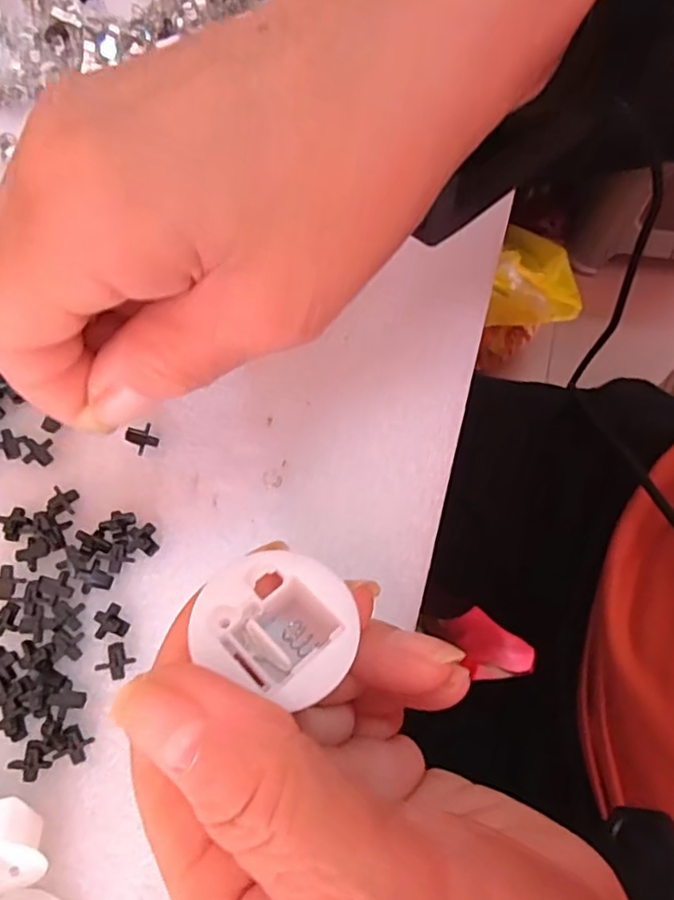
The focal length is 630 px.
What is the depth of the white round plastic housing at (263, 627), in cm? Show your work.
Edge pixels: (201, 588), (352, 665)
True span: about 3.5 cm
Apparent span = sqrt((352 - 201)^2 + (665 - 588)^2) = 169 px
Depth = focal length * true span / apparent span = 630 * 3.5 / 169 = 13.0 cm
